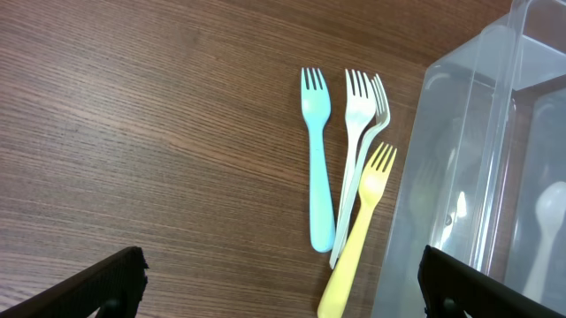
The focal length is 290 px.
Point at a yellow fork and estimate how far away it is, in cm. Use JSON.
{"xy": [378, 166], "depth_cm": 25.8}
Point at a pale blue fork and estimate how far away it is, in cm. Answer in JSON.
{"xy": [315, 97], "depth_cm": 24.3}
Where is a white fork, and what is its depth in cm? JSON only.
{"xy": [382, 105], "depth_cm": 25.1}
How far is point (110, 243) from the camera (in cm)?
21.0
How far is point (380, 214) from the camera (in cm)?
25.9
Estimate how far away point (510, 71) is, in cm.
20.1
